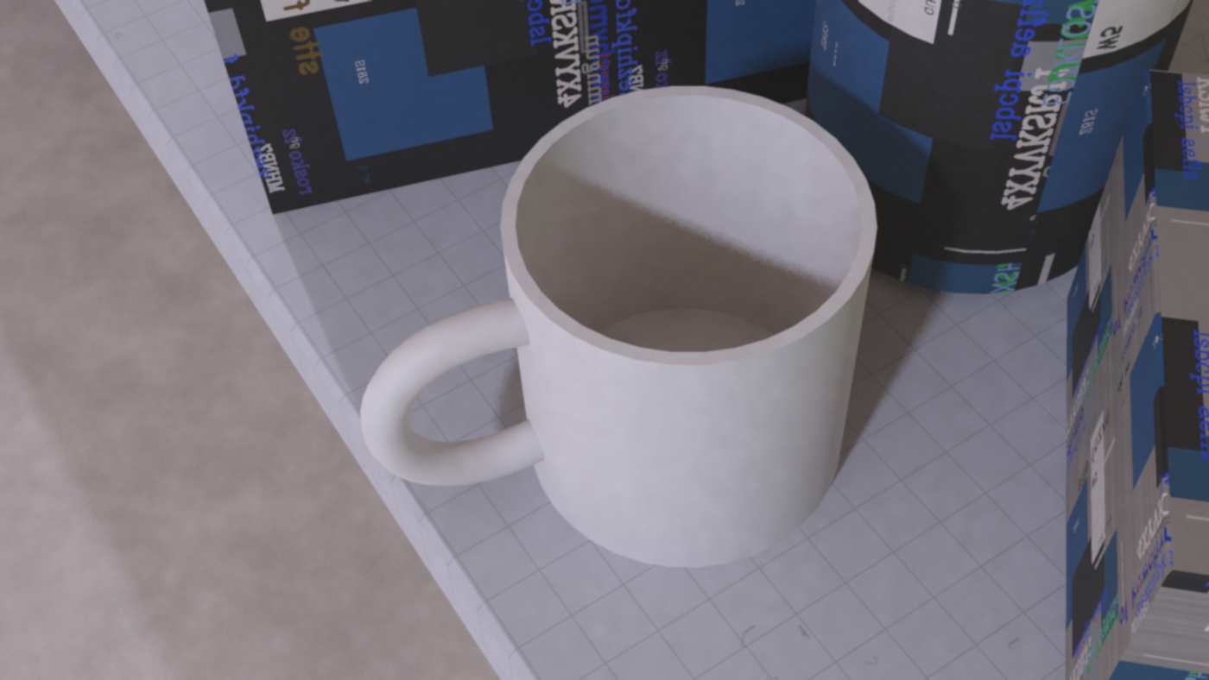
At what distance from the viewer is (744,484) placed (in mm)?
310

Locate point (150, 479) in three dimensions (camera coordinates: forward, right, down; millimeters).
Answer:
(1131, -350, 108)

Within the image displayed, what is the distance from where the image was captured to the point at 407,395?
0.967 ft

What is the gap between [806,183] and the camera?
1.051ft

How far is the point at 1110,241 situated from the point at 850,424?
74 millimetres

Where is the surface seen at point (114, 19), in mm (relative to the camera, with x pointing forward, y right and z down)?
(459, -154, -101)

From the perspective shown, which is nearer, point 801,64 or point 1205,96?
point 1205,96

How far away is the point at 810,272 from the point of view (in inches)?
13.35

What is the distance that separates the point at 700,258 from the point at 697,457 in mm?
76

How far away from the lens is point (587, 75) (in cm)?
39.6

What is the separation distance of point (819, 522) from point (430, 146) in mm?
149

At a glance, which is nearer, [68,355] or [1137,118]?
[1137,118]

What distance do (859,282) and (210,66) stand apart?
0.801 ft

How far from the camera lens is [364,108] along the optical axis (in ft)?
1.260

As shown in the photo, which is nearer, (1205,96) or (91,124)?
(1205,96)

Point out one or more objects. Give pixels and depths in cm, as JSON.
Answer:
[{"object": "mug", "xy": [670, 272], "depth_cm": 36.4}]

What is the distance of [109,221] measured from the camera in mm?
1298

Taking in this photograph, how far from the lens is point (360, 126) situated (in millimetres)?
389
